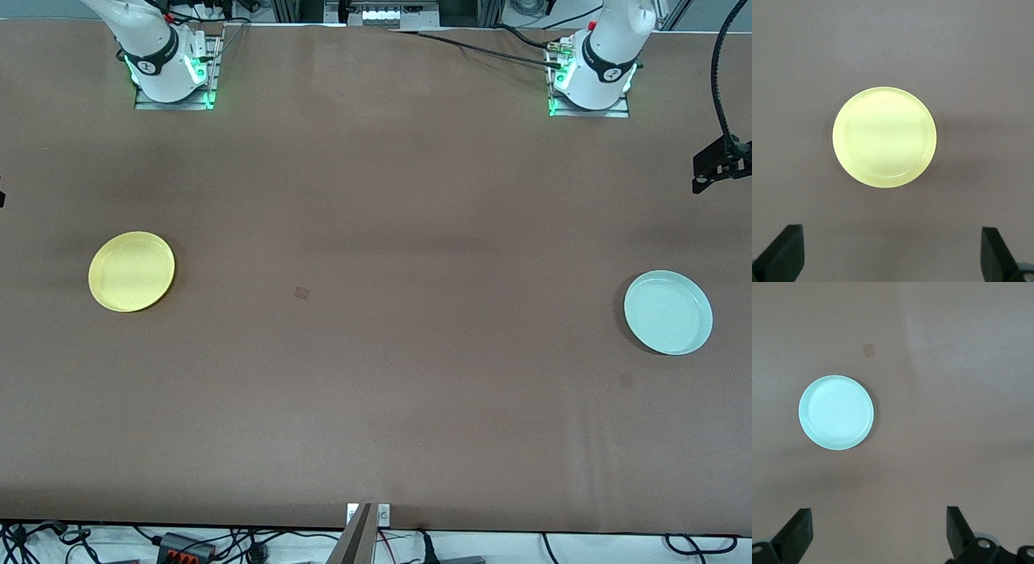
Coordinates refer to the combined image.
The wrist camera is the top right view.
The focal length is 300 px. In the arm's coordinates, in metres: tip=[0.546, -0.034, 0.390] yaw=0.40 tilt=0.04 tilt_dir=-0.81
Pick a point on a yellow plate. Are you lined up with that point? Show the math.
Yellow plate: at (885, 137)
Where the gripper would land: (903, 123)
Offset right in the image ≈ -0.035 m
Offset up in the image ≈ -0.026 m
Image right, in the arm's axes = (cos(yaw), sin(yaw)) = (cos(0.40), sin(0.40)) = (0.921, 0.389)
Image up, in the arm's axes = (-sin(yaw), cos(yaw)) = (-0.389, 0.921)
Move = offset right × image right + offset up × image up = -0.035 × (0.921, 0.389) + (-0.026) × (-0.389, 0.921) = (-0.022, -0.038) m
Target = tip + move = (0.546, -0.034) + (-0.022, -0.038) = (0.524, -0.072) m
Length of the move = √((-0.022)² + (-0.038)²) = 0.044 m
Lined up (within 0.02 m)? 0.044 ≥ 0.02, so no
